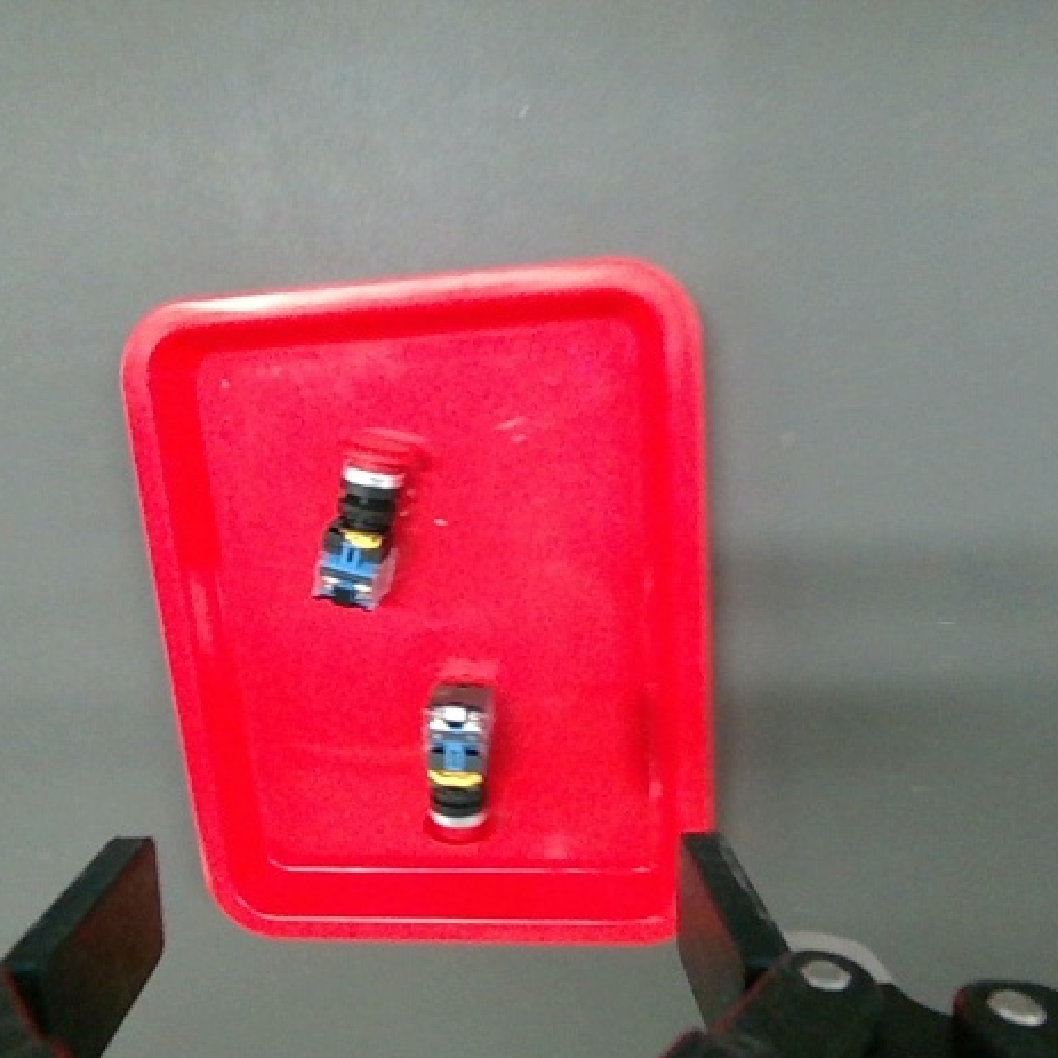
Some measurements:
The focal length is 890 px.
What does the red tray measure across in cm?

26.8 cm

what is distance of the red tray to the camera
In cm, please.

43.1 cm

